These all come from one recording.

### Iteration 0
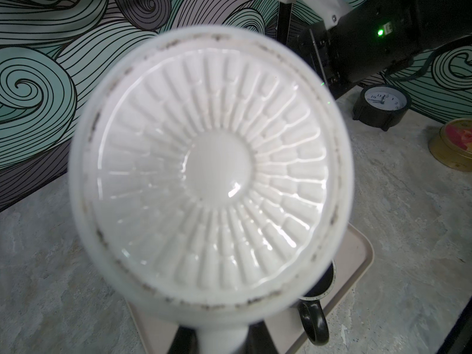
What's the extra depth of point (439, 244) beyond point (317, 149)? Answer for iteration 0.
28.5 cm

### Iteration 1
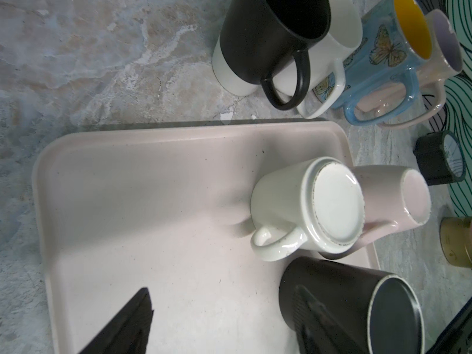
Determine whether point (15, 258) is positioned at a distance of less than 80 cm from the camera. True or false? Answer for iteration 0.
true
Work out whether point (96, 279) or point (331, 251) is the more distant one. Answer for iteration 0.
point (96, 279)

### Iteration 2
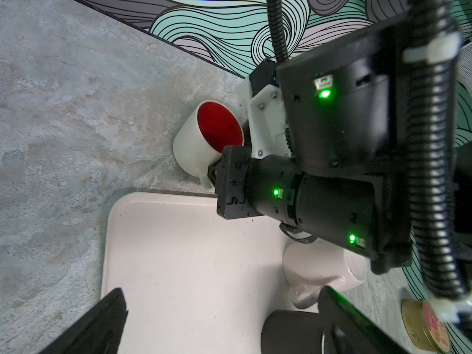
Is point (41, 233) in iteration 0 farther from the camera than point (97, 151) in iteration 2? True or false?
true
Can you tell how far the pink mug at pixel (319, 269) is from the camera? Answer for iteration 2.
29.8 cm
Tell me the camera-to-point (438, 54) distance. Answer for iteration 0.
50.8 cm
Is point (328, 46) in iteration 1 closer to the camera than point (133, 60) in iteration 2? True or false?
true
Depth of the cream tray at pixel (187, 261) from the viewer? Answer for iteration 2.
25.9 cm
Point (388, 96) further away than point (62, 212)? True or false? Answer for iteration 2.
false
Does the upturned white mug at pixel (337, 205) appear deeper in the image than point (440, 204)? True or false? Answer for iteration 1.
false
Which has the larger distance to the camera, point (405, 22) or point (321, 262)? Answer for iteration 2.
point (321, 262)
